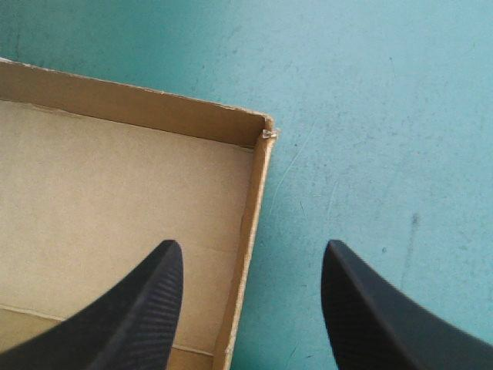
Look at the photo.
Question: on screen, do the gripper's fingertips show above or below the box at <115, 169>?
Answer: Below

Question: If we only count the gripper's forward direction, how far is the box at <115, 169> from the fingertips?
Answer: ~20.8 centimetres

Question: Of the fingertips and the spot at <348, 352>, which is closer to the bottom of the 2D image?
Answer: The spot at <348, 352>

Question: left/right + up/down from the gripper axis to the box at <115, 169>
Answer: Left 11.5 centimetres, down 4.6 centimetres

